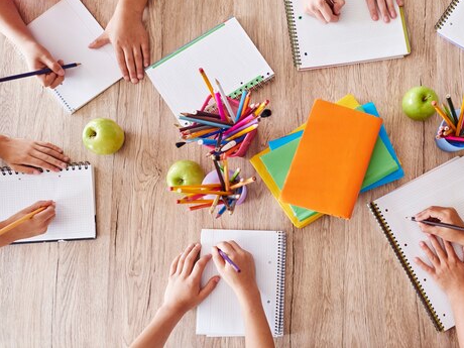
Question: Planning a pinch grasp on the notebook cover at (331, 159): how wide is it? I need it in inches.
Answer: 5.2 inches

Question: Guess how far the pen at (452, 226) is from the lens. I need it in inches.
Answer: About 47.5 inches from the camera.

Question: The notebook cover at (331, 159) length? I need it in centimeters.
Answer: It's 20.1 centimeters long.

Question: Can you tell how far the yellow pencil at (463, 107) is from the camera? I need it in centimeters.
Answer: It's about 111.6 centimeters away.

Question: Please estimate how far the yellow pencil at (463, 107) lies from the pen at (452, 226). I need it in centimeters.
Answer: Estimated: 23.7 centimeters.

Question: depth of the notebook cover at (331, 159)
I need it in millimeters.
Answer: About 1193 millimeters.

